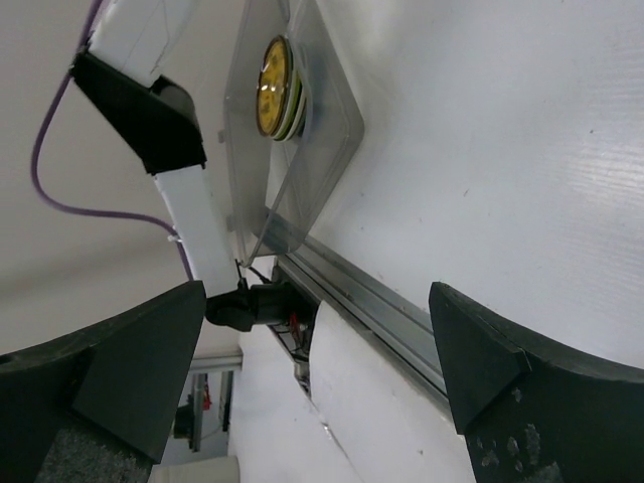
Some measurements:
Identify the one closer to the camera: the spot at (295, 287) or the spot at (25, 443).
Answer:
spot at (25, 443)
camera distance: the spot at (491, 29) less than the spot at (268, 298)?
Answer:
yes
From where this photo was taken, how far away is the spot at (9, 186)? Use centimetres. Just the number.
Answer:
68.4
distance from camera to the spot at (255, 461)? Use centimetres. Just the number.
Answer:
81.1
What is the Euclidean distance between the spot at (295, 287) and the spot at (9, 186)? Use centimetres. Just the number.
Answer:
54.0
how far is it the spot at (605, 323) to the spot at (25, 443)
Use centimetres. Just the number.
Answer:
24.8
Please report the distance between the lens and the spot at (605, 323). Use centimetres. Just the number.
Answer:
21.2
